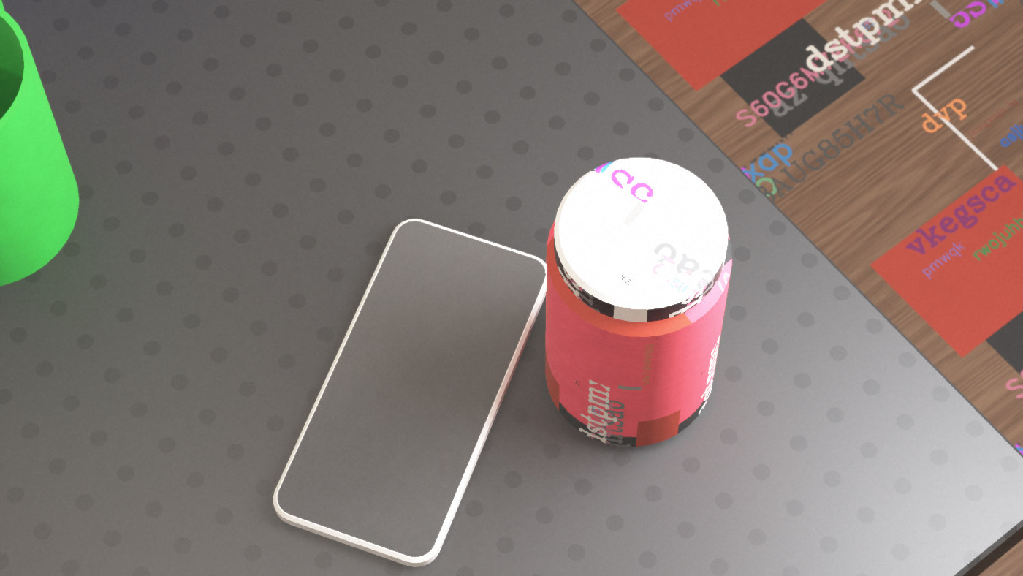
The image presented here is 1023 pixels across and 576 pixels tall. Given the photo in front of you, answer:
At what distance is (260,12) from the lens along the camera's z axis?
1113 millimetres

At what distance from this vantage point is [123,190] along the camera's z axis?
1067mm

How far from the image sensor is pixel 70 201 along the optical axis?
3.431 feet

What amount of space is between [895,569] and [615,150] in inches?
9.45

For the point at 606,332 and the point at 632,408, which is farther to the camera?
the point at 632,408

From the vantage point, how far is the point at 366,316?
3.362 feet

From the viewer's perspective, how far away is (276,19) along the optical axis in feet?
3.646

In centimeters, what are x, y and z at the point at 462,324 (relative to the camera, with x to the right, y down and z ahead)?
(-2.2, 1.6, 102.3)

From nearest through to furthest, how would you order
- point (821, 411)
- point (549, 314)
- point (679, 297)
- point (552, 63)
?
point (679, 297) < point (549, 314) < point (821, 411) < point (552, 63)

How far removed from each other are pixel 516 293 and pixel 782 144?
0.855 metres

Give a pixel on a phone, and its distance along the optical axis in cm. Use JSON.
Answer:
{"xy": [412, 393], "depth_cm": 100.7}

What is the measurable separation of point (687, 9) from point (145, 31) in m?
0.873

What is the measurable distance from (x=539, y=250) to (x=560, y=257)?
15.2cm

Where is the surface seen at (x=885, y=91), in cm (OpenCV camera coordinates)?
(30.8, -16.2, 187.1)

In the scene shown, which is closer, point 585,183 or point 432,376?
point 585,183

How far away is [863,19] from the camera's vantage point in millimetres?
1905

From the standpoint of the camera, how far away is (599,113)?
108.4 cm

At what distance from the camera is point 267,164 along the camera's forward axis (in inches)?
42.23
